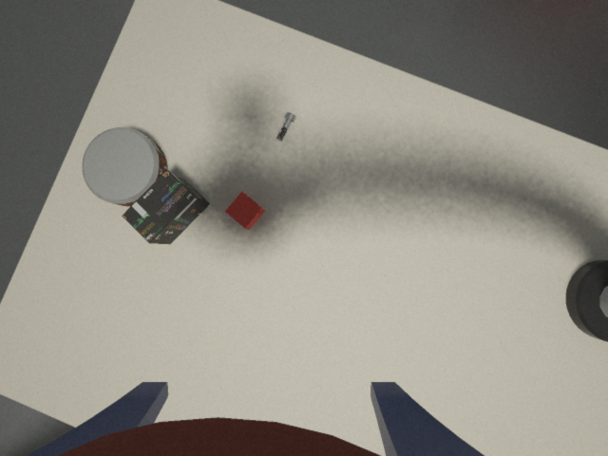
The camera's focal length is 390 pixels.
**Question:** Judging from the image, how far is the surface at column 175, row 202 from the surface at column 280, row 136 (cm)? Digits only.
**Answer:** 14

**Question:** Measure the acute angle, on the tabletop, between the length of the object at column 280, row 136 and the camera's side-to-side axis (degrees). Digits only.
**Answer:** 64

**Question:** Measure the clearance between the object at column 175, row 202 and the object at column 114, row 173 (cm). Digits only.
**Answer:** 1

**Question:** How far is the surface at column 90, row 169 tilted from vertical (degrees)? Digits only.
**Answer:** 90

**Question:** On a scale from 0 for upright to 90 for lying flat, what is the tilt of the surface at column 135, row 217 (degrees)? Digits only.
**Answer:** 90

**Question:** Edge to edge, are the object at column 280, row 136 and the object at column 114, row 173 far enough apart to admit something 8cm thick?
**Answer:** yes

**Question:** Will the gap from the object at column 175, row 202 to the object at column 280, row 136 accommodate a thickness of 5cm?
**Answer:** yes

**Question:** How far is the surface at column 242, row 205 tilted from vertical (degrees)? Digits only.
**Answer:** 90

